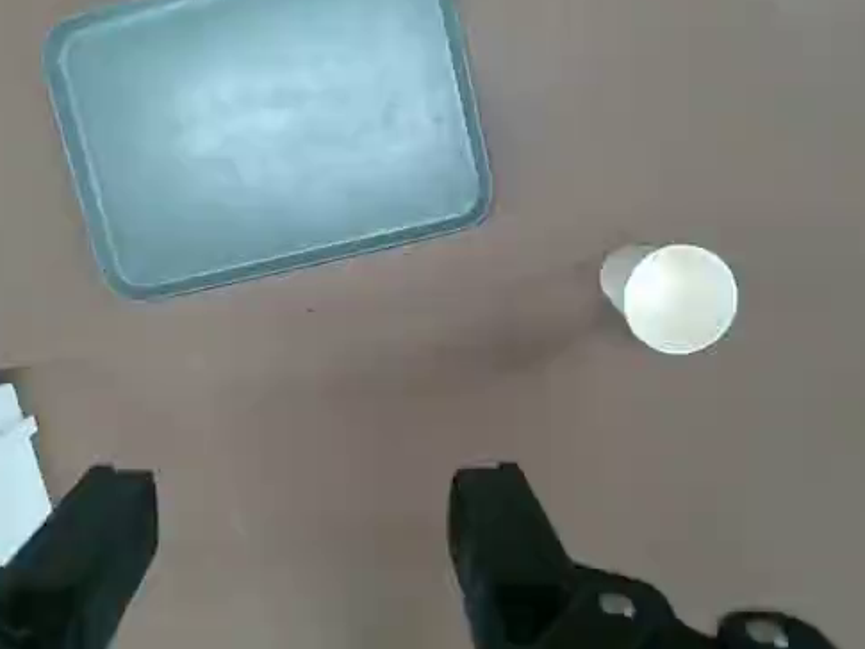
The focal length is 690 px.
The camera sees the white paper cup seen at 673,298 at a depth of 49 cm.
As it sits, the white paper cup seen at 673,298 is 10 cm tall.
